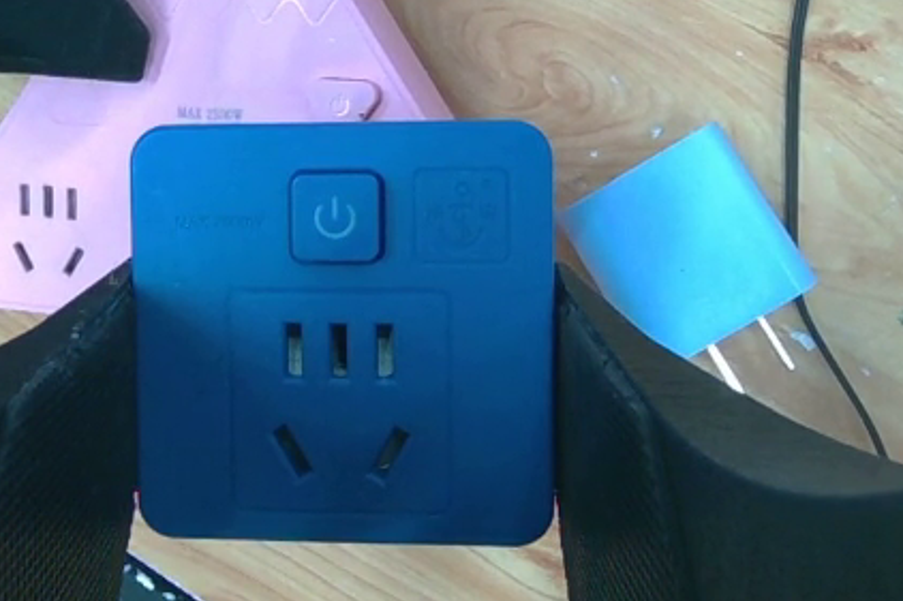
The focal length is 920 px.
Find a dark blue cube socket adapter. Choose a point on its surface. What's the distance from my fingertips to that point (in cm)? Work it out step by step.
Where the fingertips would meet: pixel (352, 289), depth ≈ 14.9 cm
Dark blue cube socket adapter: pixel (343, 242), depth ≈ 12.1 cm
Forward = object depth − fingertip depth = 12.1 − 14.9 = -2.8 cm
Right of the fingertips ≈ 0.0 cm
Down from the fingertips ≈ -1.0 cm
Total distance = √(forward² + right² + down²) = √((-2.8)² + 0.0² + (-1.0)²) = 3.0 cm
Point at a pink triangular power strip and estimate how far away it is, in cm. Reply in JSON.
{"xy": [281, 50], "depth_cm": 20.6}
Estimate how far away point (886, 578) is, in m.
0.049
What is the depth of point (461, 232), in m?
0.122
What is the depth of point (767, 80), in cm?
22.6
